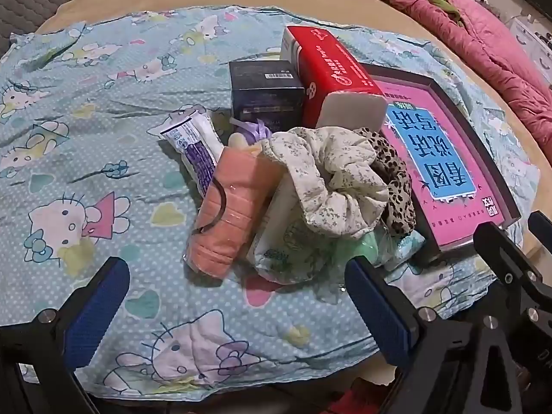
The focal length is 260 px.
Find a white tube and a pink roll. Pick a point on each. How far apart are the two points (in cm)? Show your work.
White tube: at (194, 145), depth: about 24.4 cm
Pink roll: at (229, 210), depth: about 18.8 cm
Gap in the image plane: about 6.4 cm
Depth gap = 24.4 - 18.8 = 5.6 cm
Straight-line distance = sqrt(gap in the image plane^2 + depth gap^2) = sqrt(6.4^2 + 5.6^2) = 8.5 cm
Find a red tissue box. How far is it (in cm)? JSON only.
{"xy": [332, 68], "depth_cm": 24.1}
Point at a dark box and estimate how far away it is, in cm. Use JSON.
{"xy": [267, 94], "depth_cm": 25.4}
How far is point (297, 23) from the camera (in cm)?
50.4
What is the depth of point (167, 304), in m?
0.18
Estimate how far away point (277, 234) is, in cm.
18.2
